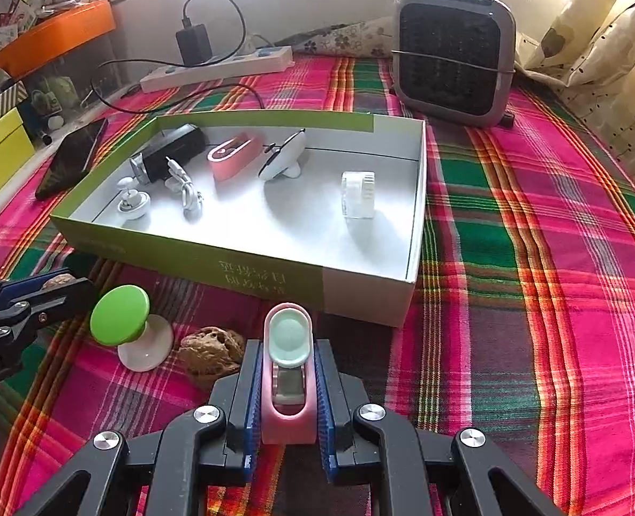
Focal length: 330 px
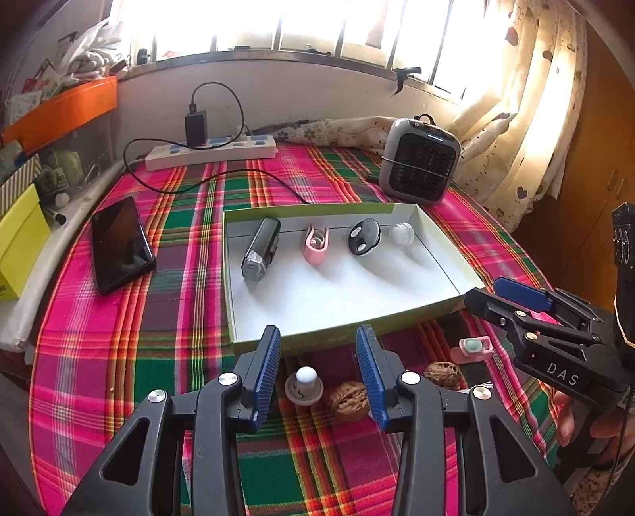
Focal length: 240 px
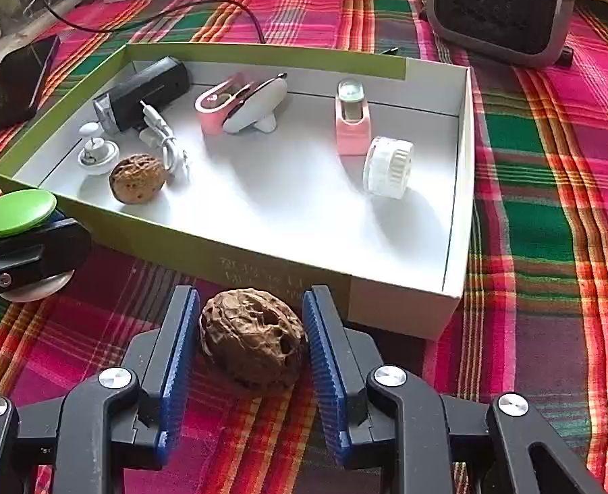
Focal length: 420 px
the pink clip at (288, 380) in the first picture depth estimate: 0.103 metres.
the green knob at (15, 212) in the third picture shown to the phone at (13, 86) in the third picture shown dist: 0.284 metres.
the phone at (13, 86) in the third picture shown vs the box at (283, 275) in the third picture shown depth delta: 0.149 metres.
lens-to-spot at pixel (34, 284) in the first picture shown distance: 0.139 metres.
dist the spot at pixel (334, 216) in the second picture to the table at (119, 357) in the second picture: 0.260 metres.
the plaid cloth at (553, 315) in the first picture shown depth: 0.145 metres.
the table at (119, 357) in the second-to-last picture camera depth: 0.142 metres.
